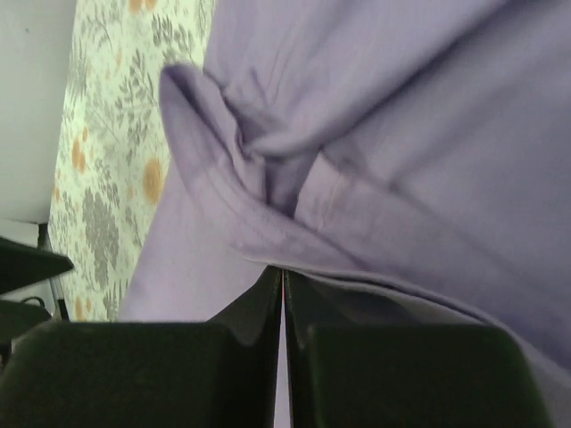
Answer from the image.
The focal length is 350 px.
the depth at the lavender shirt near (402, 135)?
115 mm
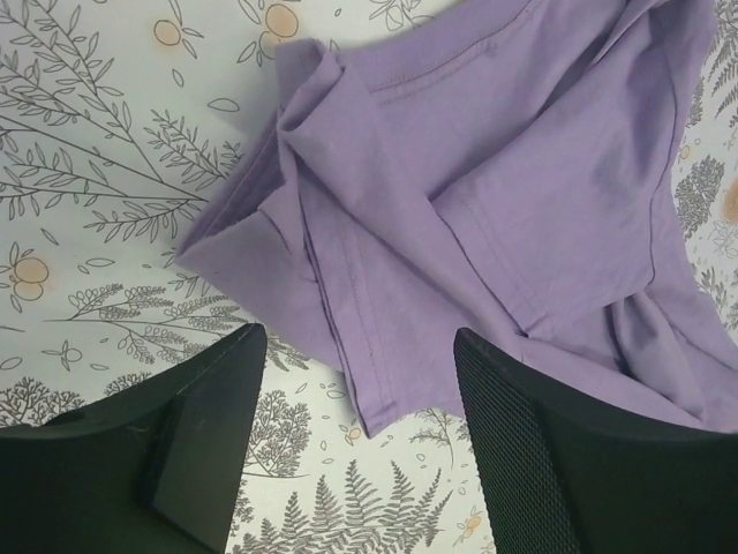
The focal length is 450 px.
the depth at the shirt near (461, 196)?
214 mm
